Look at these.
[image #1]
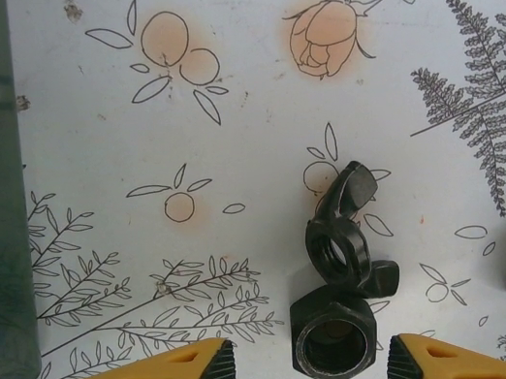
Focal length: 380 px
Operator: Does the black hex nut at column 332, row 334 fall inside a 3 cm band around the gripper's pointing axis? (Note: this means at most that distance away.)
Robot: Yep.
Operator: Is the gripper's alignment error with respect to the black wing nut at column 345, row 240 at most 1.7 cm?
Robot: Nope.
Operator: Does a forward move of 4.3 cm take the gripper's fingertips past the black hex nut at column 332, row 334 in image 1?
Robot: Yep.
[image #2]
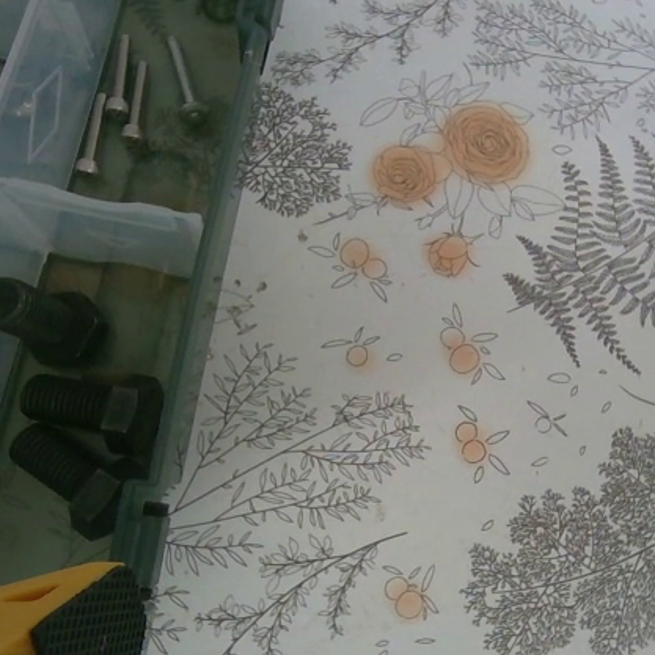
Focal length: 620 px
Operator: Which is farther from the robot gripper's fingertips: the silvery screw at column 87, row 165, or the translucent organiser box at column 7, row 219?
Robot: The silvery screw.
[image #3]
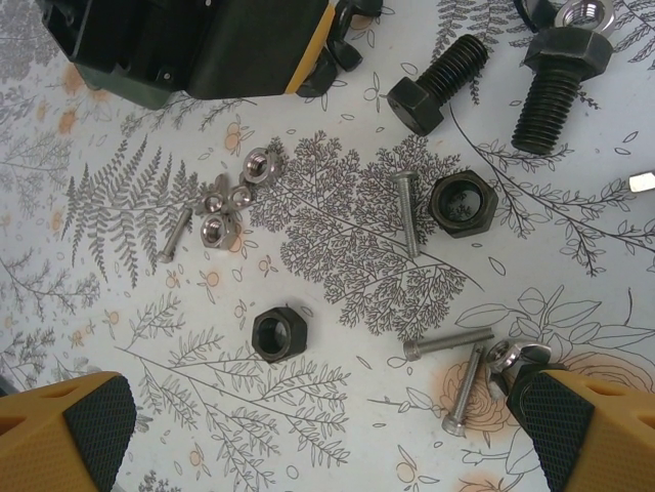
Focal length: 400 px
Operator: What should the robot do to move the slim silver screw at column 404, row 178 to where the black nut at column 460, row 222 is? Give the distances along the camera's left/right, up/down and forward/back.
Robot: Right by 1.8 cm; down by 2.0 cm; back by 2.0 cm.
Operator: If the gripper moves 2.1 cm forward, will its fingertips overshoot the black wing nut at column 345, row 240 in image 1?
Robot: Yep.
